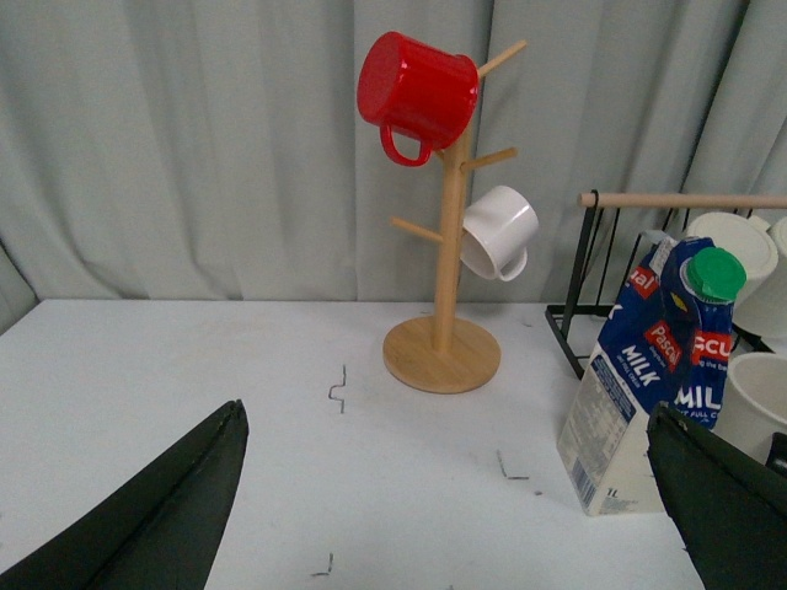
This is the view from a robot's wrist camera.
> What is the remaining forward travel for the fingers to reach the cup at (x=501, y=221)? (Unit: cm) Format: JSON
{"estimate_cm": 35}
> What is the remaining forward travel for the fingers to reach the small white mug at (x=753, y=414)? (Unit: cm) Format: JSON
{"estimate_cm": 18}
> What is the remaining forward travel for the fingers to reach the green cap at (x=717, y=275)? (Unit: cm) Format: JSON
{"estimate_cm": 17}
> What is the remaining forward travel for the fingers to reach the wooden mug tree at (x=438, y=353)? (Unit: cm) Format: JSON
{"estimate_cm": 34}
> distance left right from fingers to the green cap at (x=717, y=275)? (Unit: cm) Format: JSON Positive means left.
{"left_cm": -17}
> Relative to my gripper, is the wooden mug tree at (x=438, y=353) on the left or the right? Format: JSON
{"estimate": "right"}
